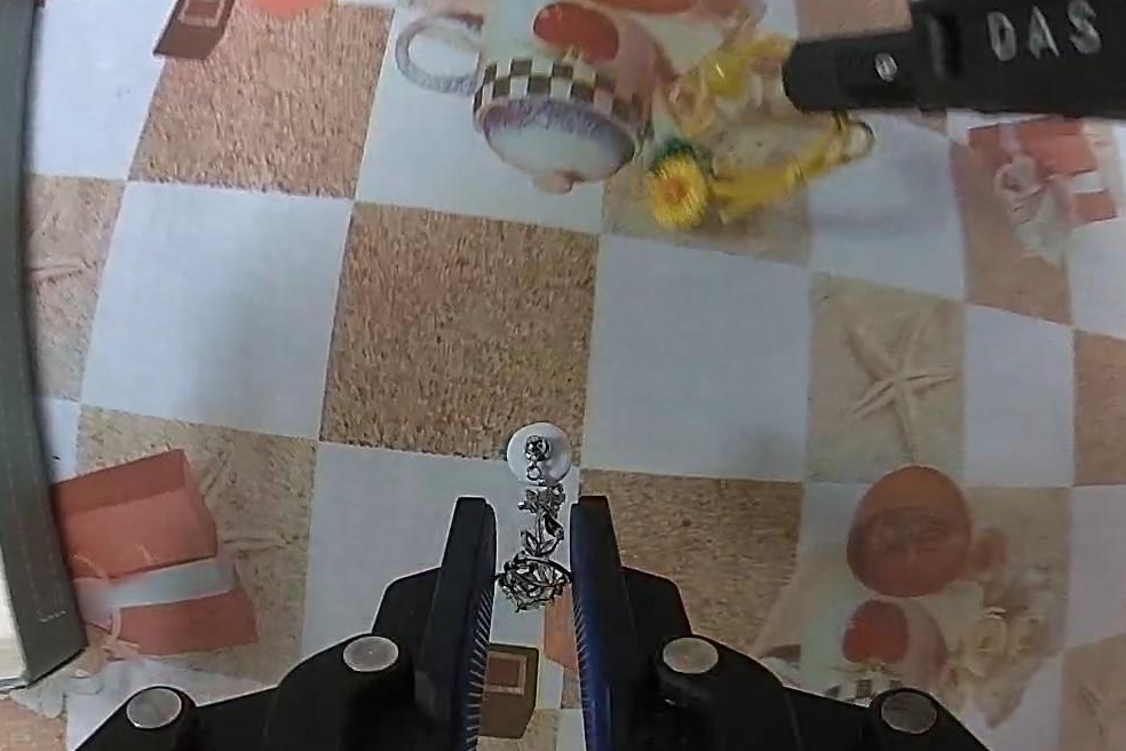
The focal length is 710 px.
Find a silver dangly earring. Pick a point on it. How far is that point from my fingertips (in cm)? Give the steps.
Where the fingertips would meet: at (533, 520), depth ≈ 13.1 cm
Silver dangly earring: at (536, 551), depth ≈ 13.2 cm
Forward = object depth - fingertip depth = 13.2 - 13.1 = 0.1 cm
Right of the fingertips ≈ 0.1 cm
Down from the fingertips ≈ 0.7 cm
Total distance = √(forward² + right² + down²) = √(0.1² + 0.1² + 0.7²) = 0.7 cm
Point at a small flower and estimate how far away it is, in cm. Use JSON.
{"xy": [681, 184], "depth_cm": 18.6}
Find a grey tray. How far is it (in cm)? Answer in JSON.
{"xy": [5, 195], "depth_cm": 14.9}
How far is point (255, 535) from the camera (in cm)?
16.1
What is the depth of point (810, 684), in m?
0.178
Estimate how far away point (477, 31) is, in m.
0.195
